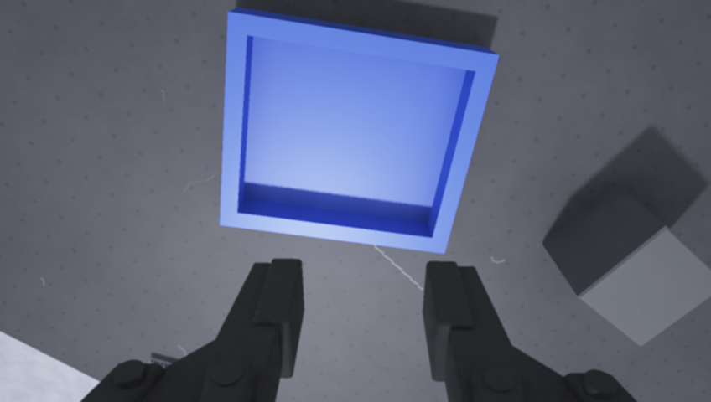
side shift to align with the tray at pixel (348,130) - 0.7 centimeters left.
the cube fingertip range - 12.8 centimeters.
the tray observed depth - 20.1 centimeters.
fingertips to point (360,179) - 10.7 centimeters.
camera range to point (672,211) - 22.4 centimeters.
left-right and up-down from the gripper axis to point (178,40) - 7.2 centimeters left; 3.5 centimeters up.
